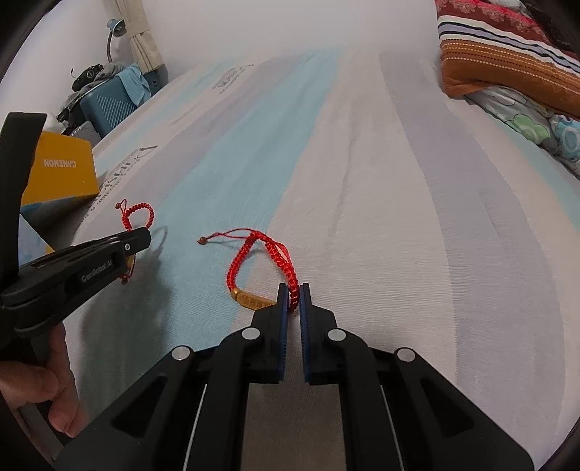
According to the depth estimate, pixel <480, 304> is 11.7cm from the camera.
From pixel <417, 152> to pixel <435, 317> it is 21.8cm.
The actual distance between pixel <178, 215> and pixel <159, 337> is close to 13.2cm.
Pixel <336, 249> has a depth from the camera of 16.5cm.
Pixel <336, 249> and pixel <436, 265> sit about 7.9cm from each other.
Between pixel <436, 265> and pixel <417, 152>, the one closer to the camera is pixel <436, 265>.
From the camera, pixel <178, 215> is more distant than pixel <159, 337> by 8.4cm.
